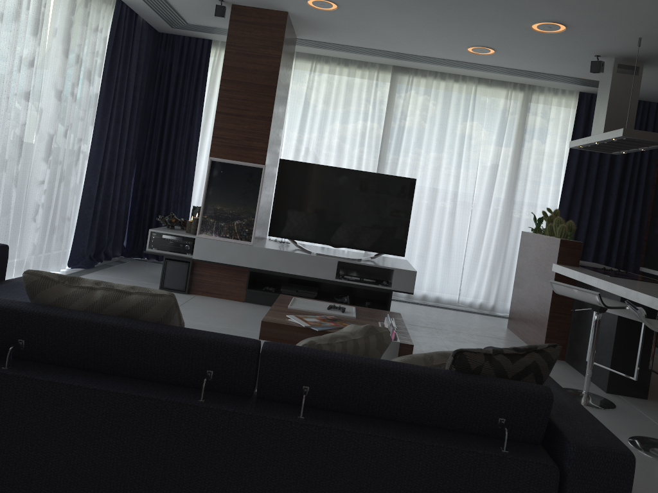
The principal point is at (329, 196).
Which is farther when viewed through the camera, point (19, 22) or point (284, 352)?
point (19, 22)

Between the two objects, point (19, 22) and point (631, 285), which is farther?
point (19, 22)

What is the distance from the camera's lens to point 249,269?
4873 millimetres

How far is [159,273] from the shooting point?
5696 millimetres

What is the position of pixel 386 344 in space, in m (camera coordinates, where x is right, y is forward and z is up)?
(0.19, 1.86, -0.49)

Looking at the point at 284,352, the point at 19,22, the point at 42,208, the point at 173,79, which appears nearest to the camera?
the point at 284,352

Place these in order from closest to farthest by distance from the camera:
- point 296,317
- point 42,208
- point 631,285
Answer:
1. point 296,317
2. point 631,285
3. point 42,208

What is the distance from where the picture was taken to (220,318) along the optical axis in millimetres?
4245

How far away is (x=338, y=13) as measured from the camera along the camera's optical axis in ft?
15.6

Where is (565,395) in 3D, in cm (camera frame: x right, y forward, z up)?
(78, 187, -66)

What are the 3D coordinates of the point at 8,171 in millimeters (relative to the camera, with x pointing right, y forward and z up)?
(-2315, 4094, 179)

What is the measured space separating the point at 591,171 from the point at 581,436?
17.2 feet

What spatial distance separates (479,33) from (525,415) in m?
3.79

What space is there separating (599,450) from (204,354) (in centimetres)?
108

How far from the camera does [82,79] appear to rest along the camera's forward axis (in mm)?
4950

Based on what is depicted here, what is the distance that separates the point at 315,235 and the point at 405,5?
207cm

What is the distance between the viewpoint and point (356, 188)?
16.5 feet

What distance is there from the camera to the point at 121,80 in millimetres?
5660

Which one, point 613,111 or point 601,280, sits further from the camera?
point 613,111

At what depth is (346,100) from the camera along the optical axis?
636cm

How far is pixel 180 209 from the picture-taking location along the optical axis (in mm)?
6393

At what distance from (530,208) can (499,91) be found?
4.40 feet

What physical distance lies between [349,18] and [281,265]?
2192mm
